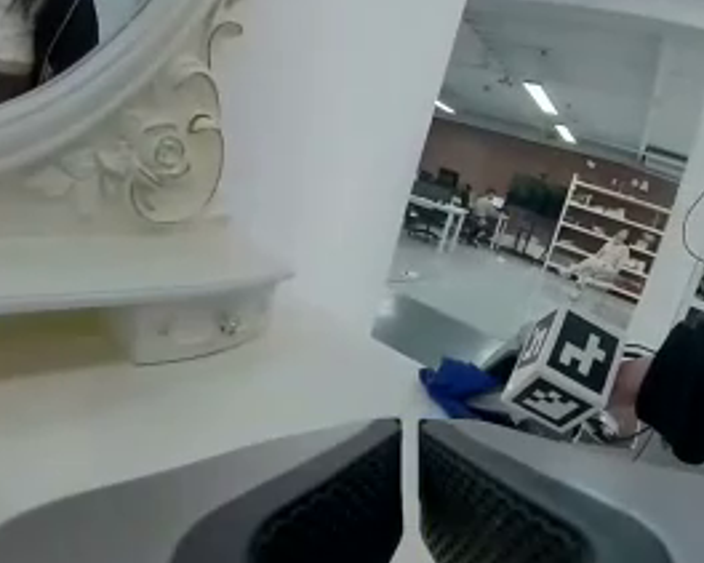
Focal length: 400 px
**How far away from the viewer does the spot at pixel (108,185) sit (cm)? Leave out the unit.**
39

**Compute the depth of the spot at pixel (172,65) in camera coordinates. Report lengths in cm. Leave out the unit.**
38

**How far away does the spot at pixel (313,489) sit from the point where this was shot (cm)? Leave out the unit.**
8

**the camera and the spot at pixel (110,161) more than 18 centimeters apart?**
yep

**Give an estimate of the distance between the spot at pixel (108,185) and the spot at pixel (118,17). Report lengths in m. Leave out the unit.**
0.17

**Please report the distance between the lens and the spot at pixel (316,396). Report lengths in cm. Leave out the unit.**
43

